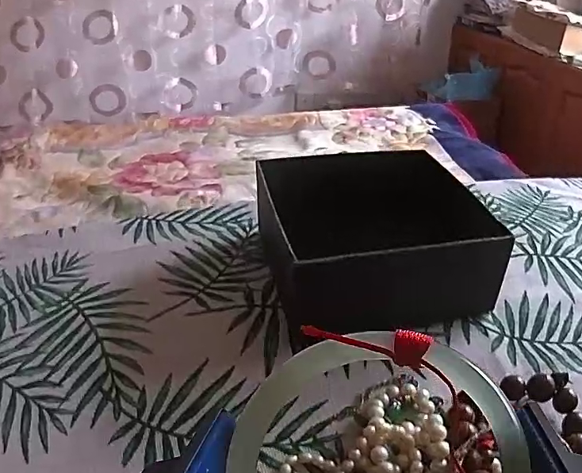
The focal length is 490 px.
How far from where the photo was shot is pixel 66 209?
0.97m

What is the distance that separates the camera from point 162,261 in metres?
0.33

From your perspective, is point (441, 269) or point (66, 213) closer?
point (441, 269)

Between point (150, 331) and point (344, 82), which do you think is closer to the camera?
point (150, 331)

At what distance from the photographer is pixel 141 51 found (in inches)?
74.14

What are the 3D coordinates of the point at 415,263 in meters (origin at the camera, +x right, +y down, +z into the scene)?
(0.063, 0.013, 0.243)

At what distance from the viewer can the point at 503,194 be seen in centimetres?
42.3

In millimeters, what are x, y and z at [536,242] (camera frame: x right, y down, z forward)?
(193, 2, 352)

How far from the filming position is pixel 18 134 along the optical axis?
189.3 centimetres

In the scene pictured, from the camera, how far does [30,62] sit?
1.76 metres

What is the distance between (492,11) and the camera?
189.3cm

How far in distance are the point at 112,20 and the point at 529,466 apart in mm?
2096

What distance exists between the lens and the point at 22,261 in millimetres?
337

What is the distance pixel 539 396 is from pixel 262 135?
3.952 ft

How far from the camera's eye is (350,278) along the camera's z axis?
239 mm

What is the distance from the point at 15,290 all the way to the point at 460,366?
12.28 inches

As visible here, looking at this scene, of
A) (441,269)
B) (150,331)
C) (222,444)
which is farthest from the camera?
(150,331)

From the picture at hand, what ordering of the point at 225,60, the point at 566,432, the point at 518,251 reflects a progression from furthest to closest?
1. the point at 225,60
2. the point at 518,251
3. the point at 566,432

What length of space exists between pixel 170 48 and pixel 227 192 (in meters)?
1.19

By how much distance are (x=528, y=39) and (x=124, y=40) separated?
64.21 inches

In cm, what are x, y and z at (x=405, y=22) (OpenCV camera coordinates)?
(48.5, -99.0, 204.6)

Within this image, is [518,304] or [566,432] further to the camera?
[518,304]

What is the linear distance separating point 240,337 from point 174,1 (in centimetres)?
191.1
